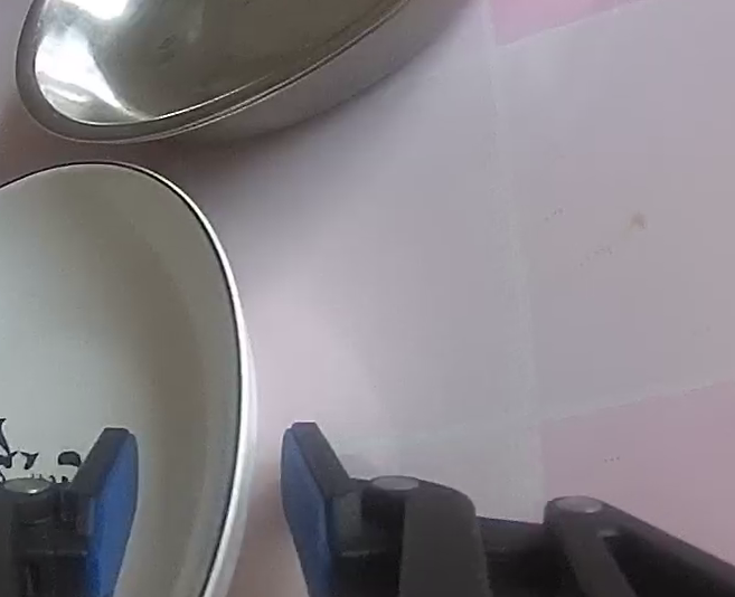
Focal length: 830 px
### Pixel 483,196 — depth?
Options: 277mm | 130mm | 190mm | 89mm
190mm

### What distance is pixel 267,480 from the camera at?
Options: 55mm | 81mm | 171mm | 118mm
171mm

### Range to pixel 393,136?
Options: 918mm | 212mm | 102mm | 441mm
212mm

